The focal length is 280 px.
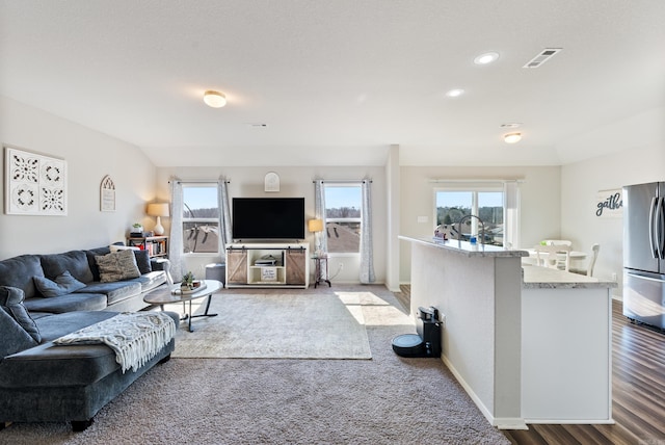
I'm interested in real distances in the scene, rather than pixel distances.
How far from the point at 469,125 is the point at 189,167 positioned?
5.22 meters

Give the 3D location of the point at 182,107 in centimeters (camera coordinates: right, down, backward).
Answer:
(-186, -142, -343)

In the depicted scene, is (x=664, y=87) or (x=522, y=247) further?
(x=522, y=247)

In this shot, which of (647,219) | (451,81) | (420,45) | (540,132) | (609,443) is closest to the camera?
(609,443)

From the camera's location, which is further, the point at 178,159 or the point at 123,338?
the point at 178,159

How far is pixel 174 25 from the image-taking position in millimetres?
1939

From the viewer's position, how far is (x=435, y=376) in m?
2.30

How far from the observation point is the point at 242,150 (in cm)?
536

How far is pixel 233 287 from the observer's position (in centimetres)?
520

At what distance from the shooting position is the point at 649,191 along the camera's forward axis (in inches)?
130

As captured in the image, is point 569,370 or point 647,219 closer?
point 569,370

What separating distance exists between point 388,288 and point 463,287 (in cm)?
309

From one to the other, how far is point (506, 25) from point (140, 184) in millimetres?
5910

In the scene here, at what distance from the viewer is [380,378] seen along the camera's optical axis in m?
2.26

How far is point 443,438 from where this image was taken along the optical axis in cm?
165

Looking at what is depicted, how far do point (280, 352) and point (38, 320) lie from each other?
6.81ft

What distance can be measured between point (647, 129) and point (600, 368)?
3.93 meters

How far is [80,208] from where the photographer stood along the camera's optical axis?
13.1ft

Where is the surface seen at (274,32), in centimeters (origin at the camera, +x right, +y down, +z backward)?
(-42, -138, -201)

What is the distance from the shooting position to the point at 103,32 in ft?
6.61

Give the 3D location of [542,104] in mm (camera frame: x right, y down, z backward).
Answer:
(2518, -1411, -3318)

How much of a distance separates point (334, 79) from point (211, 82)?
4.02 ft

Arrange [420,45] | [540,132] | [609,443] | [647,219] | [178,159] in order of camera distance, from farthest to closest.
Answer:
[178,159] → [540,132] → [647,219] → [420,45] → [609,443]
